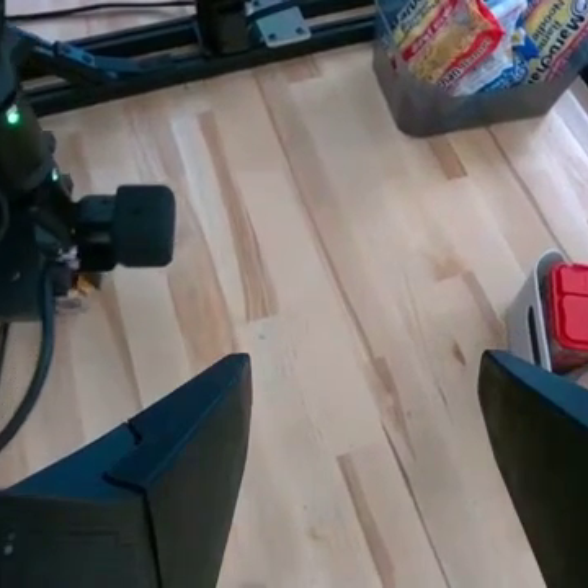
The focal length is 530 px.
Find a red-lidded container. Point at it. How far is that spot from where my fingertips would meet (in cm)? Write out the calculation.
Where the fingertips would meet: at (378, 381), depth ≈ 10.9 cm
Red-lidded container: at (582, 294), depth ≈ 38.6 cm
Forward = object depth − fingertip depth = 38.6 − 10.9 = 27.7 cm
Right of the fingertips ≈ 17.5 cm
Down from the fingertips ≈ -1.6 cm
Distance = √(forward² + right² + down²) = √(27.7² + 17.5² + (-1.6)²) = 32.8 cm
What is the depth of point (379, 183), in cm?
52.2
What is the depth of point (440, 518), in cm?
39.9
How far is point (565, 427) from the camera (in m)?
0.076
